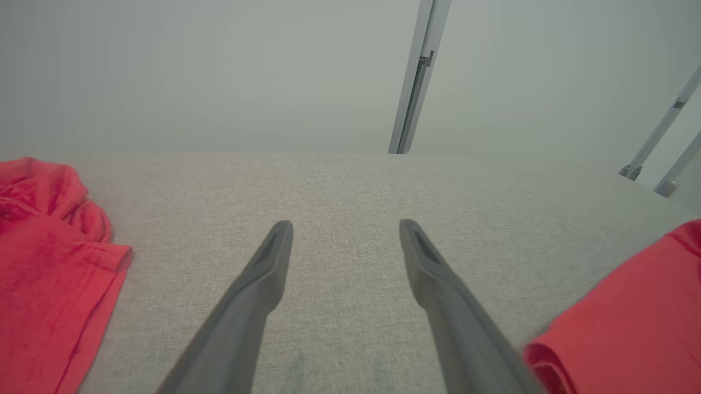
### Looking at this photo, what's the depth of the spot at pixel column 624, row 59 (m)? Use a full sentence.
Measured from the camera, the spot at pixel column 624, row 59 is 0.731 m away.

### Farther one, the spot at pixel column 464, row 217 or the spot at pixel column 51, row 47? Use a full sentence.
Comparing the spot at pixel column 51, row 47 and the spot at pixel column 464, row 217, the more distant object is the spot at pixel column 51, row 47.

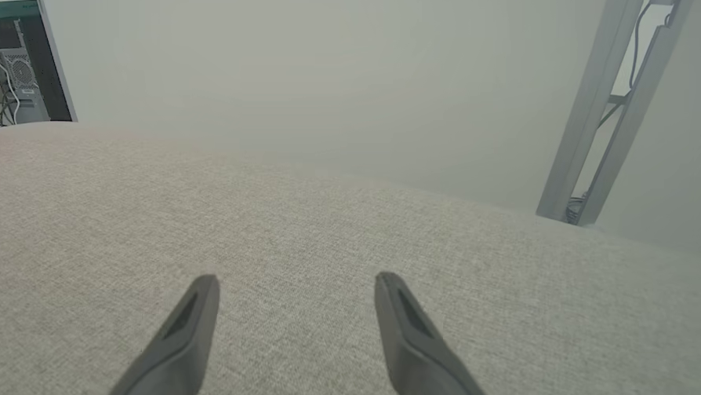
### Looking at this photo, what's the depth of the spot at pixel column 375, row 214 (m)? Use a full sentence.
Measured from the camera, the spot at pixel column 375, row 214 is 0.246 m away.

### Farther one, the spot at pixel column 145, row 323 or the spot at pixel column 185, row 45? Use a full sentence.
Comparing the spot at pixel column 185, row 45 and the spot at pixel column 145, row 323, the more distant object is the spot at pixel column 185, row 45.

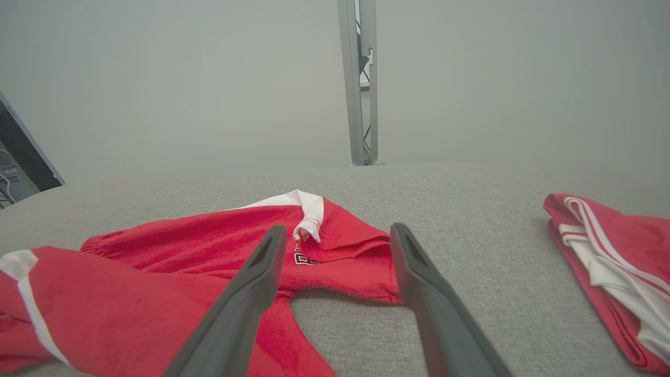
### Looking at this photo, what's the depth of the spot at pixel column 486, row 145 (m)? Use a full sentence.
Measured from the camera, the spot at pixel column 486, row 145 is 0.640 m away.

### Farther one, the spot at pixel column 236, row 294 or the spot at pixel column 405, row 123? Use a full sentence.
Comparing the spot at pixel column 405, row 123 and the spot at pixel column 236, row 294, the more distant object is the spot at pixel column 405, row 123.

